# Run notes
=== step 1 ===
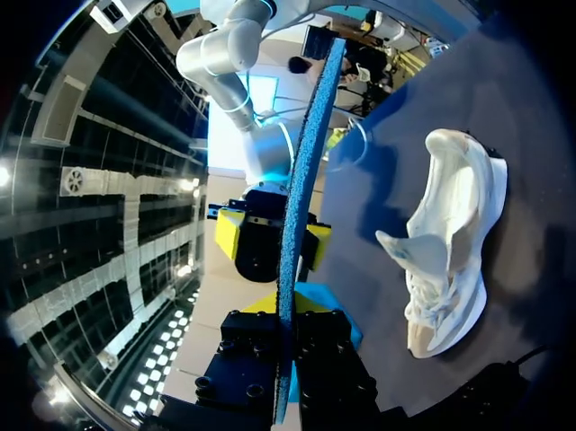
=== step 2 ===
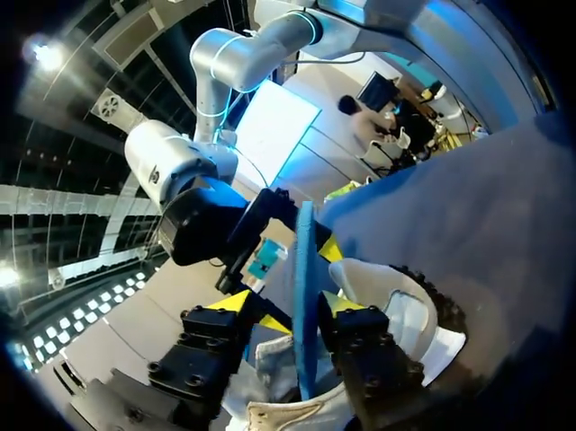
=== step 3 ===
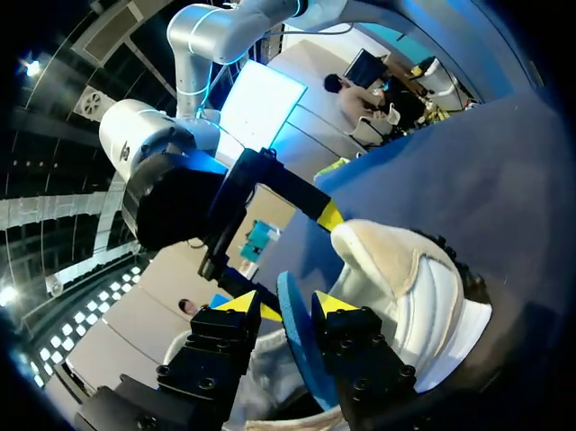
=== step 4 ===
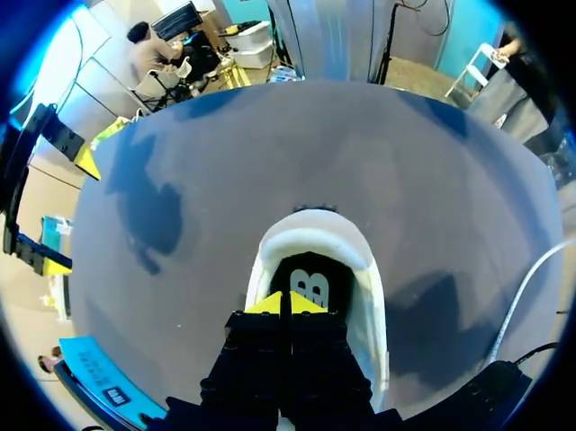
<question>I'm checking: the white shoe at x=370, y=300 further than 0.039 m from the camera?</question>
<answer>yep</answer>
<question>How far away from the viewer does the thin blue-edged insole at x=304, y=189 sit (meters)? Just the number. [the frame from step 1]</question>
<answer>0.07</answer>
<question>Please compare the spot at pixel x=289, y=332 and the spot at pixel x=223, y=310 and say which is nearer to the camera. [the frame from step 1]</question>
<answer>spot at pixel x=289, y=332</answer>
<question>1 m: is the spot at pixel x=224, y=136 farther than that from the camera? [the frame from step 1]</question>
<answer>yep</answer>
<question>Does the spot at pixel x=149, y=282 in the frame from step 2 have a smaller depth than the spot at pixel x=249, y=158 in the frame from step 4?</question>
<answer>nope</answer>
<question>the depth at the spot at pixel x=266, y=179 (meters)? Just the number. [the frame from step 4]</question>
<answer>0.22</answer>
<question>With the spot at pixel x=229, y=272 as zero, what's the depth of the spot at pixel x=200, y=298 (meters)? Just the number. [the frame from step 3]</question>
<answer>2.03</answer>
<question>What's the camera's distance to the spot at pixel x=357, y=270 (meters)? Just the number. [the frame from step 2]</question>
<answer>0.11</answer>
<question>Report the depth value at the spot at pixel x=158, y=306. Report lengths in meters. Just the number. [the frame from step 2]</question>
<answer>1.87</answer>
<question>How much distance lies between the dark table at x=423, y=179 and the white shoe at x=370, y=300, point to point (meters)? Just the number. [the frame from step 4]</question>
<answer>0.18</answer>
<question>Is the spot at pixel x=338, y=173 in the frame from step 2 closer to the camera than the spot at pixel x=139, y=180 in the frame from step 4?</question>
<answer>nope</answer>
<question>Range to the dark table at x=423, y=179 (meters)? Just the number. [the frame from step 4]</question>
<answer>0.18</answer>
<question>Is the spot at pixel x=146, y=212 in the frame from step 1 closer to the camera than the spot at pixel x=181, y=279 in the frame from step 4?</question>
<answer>nope</answer>
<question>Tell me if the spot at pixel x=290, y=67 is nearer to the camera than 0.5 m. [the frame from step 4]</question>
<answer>nope</answer>
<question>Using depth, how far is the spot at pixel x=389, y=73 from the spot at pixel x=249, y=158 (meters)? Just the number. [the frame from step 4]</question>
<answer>1.82</answer>
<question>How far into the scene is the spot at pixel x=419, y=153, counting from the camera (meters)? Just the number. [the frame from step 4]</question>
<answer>0.19</answer>
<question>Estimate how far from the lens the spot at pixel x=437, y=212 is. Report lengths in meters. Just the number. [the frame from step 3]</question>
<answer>0.16</answer>
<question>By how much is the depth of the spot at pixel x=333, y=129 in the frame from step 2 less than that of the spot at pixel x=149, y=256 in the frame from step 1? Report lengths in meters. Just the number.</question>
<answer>2.36</answer>
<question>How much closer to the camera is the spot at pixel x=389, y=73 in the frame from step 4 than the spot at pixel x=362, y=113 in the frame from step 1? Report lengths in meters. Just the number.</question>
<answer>0.68</answer>
